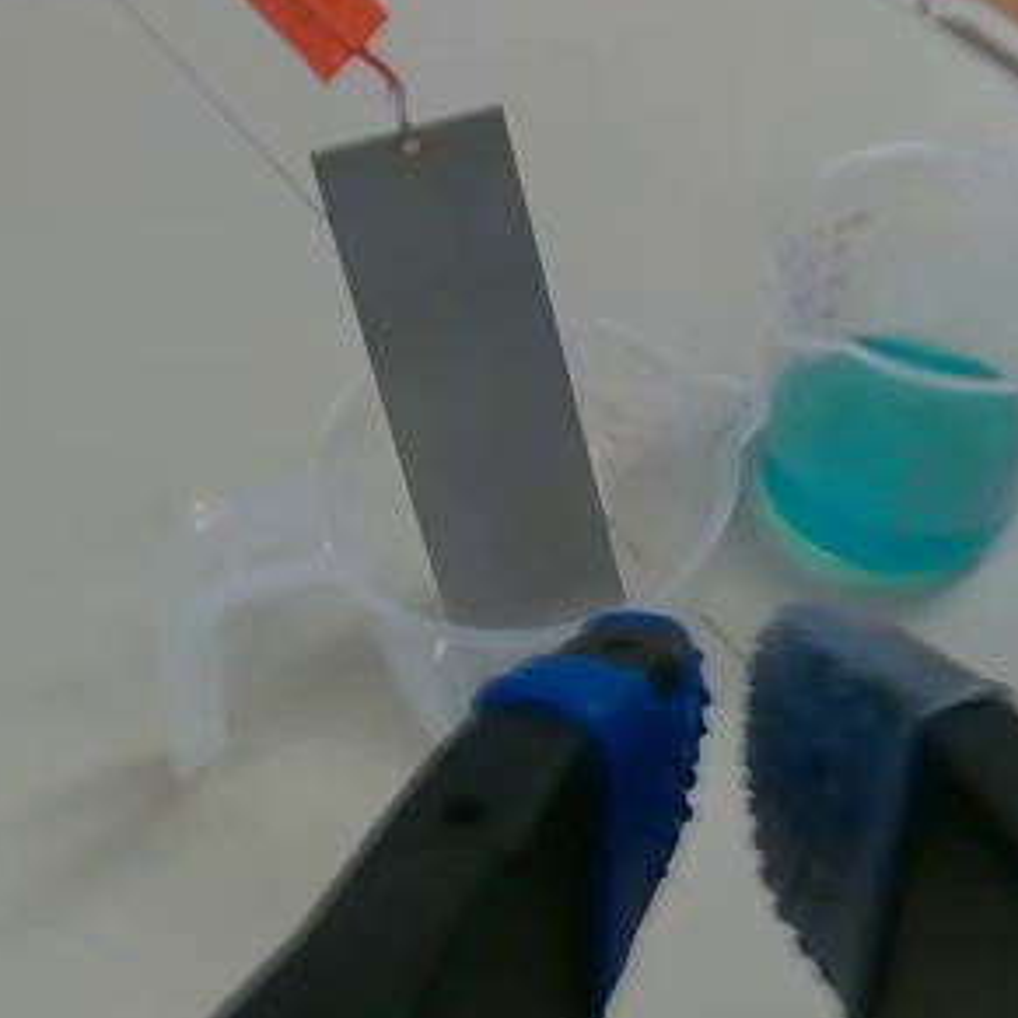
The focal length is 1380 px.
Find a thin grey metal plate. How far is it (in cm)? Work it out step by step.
Pixel: (428, 204)
Edge pixels: (406, 133), (533, 624)
Size in the image = √((533 − 406)² + (624 − 133)²) = 507 px
Physical size ≈ 11.8 cm
Depth = focal length × physical size ÷ size in the image = 1380 × 11.8 ÷ 507 = 32.1 cm
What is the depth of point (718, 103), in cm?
49.2
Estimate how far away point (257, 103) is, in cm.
49.0
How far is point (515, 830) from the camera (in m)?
0.114
